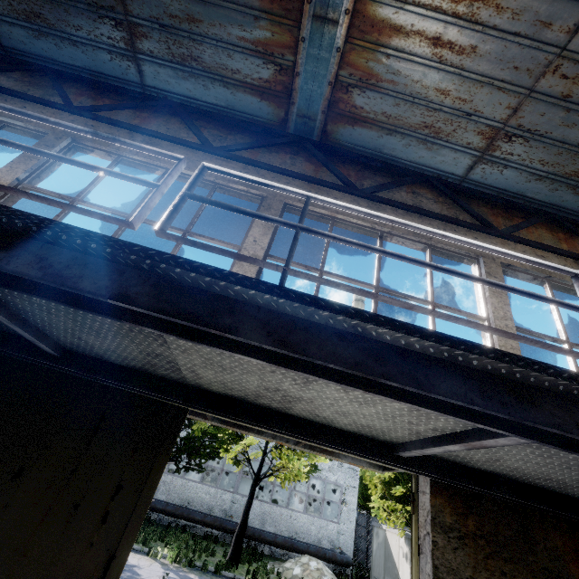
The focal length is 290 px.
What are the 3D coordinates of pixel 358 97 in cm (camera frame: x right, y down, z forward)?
(133, -368, 555)

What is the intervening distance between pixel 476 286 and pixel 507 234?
1433 millimetres

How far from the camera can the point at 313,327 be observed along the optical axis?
4.21 feet

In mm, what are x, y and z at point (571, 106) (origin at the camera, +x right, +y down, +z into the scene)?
(4726, -3073, 4855)

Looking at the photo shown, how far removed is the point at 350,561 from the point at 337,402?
23.8 m

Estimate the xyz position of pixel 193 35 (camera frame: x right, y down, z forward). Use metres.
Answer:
(-1.78, -4.68, 5.34)

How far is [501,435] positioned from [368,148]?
237 inches

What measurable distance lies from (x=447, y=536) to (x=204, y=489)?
2322 centimetres

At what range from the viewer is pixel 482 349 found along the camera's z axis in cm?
123

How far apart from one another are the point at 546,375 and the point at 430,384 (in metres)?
0.48

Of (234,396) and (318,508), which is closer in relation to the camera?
(234,396)

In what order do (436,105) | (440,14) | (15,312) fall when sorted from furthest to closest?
(436,105), (440,14), (15,312)

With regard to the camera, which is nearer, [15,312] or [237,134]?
[15,312]

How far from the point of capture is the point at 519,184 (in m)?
6.05

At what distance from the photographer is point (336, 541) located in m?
20.7

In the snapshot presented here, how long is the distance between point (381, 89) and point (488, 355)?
580 centimetres

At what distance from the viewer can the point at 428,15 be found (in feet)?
14.6

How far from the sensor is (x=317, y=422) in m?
2.96

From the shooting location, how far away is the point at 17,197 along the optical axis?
4.69 metres

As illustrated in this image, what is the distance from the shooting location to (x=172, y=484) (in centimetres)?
2102

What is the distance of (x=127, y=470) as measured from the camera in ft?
10.0

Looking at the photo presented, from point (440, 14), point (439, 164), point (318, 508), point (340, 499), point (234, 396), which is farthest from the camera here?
point (318, 508)

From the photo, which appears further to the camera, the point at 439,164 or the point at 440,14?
the point at 439,164
